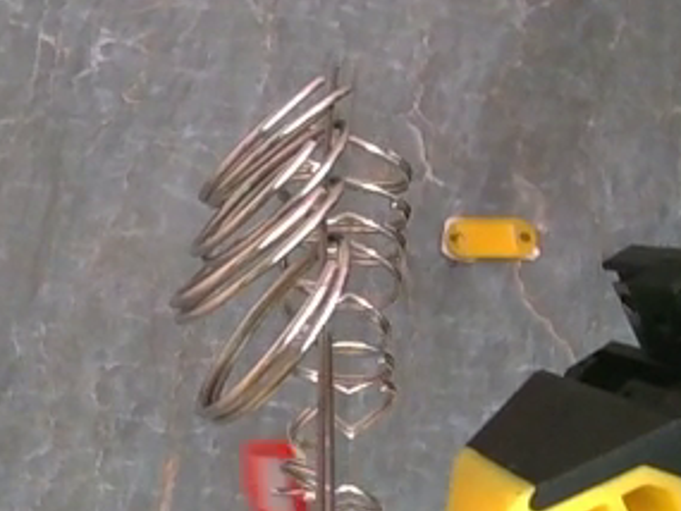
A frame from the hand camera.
Estimate how far from the lens the spot at [34, 244] is.
=> about 465 millimeters
Judging from the image, how far is the spot at [72, 58] from the spot at [247, 56]?
=> about 94 millimeters
What depth would a depth sensor at the camera report for the spot at [175, 82]?
=> about 509 millimeters
